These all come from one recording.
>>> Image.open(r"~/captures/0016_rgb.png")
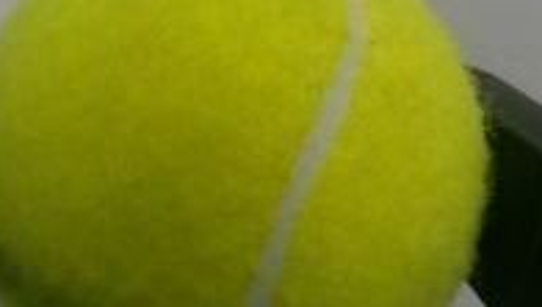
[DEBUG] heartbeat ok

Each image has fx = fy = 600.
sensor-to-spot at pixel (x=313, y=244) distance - 6.2 cm
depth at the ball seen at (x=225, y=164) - 6.0 cm
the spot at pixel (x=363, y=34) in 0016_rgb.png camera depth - 6.6 cm
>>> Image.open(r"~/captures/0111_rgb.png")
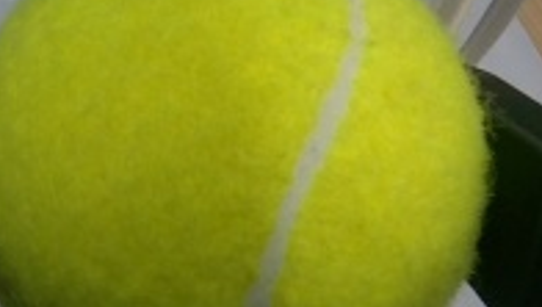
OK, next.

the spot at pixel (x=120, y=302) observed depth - 6.2 cm
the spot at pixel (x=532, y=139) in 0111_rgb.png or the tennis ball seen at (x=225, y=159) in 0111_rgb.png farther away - The spot at pixel (x=532, y=139) in 0111_rgb.png
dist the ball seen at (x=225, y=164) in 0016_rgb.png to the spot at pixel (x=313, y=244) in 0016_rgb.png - 1.2 cm
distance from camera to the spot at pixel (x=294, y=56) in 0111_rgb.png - 6.3 cm
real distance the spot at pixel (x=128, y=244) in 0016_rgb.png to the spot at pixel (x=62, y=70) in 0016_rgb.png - 2.0 cm
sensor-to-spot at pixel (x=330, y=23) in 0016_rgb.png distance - 6.5 cm
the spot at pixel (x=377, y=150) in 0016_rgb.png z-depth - 6.5 cm
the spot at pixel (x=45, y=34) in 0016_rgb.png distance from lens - 6.4 cm
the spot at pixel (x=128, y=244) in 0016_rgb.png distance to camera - 6.1 cm
